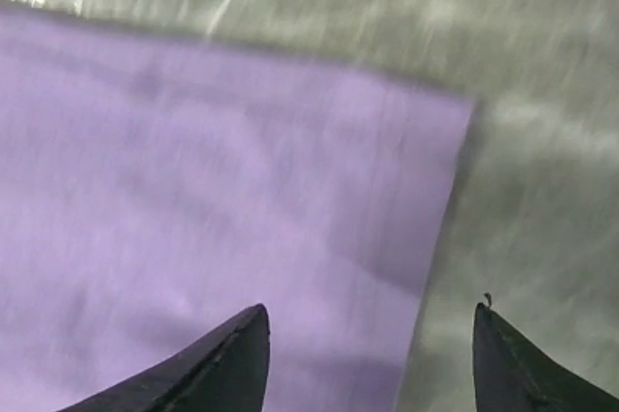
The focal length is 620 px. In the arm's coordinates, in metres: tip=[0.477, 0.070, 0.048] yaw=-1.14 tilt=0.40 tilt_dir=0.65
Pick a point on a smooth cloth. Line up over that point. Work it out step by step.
Smooth cloth: pixel (90, 191)
Where the gripper would land: (382, 258)
Error right in the picture ≈ -0.083 m
Error up in the picture ≈ 0.017 m
Picture right, in the arm's axes = (cos(yaw), sin(yaw)) = (cos(-1.14), sin(-1.14)) = (0.418, -0.909)
Picture up, in the arm's axes = (-sin(yaw), cos(yaw)) = (0.909, 0.418)
Move = error right × picture right + error up × picture up = -0.083 × (0.418, -0.909) + 0.017 × (0.909, 0.418) = (-0.019, 0.083) m
Target = tip + move = (0.477, 0.070) + (-0.019, 0.083) = (0.458, 0.153) m
Length of the move = √((-0.019)² + 0.083²) = 0.085 m
Already lined up (within 0.02 m)? 0.085 ≥ 0.02, so no
